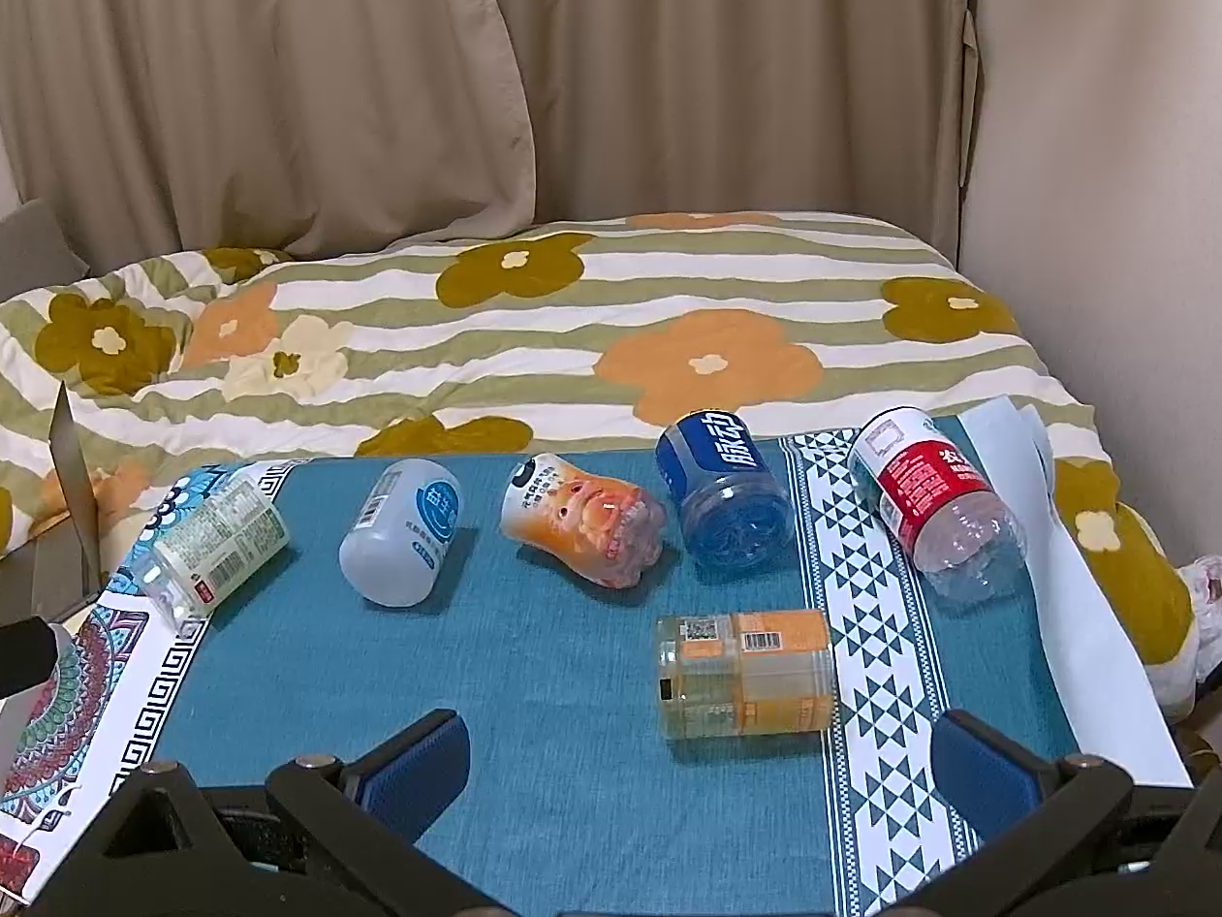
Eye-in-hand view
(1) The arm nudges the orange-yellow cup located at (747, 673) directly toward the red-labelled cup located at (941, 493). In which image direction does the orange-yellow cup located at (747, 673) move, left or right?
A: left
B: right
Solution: B: right
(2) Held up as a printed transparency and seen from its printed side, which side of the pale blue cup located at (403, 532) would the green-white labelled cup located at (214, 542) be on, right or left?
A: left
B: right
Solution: A: left
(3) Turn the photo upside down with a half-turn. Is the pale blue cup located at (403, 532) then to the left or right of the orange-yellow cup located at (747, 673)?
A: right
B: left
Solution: A: right
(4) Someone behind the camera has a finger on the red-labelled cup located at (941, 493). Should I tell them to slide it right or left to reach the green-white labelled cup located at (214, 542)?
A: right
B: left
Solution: B: left
